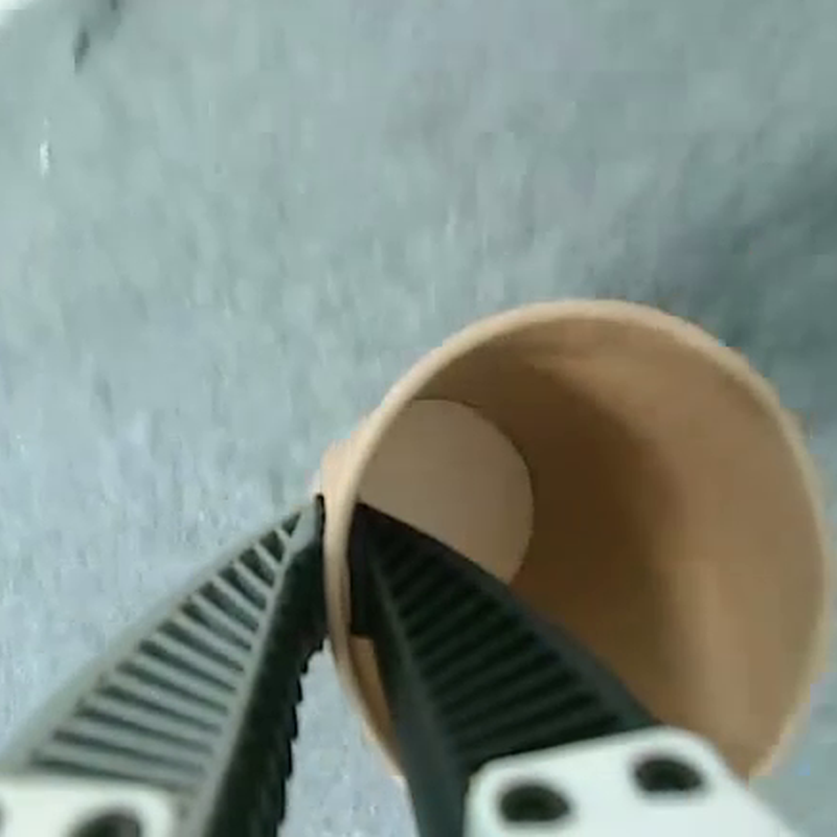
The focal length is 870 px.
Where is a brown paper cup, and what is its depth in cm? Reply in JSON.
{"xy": [661, 500], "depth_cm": 16.2}
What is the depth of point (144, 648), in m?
0.096
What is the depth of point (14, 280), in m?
0.377
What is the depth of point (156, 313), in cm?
33.8
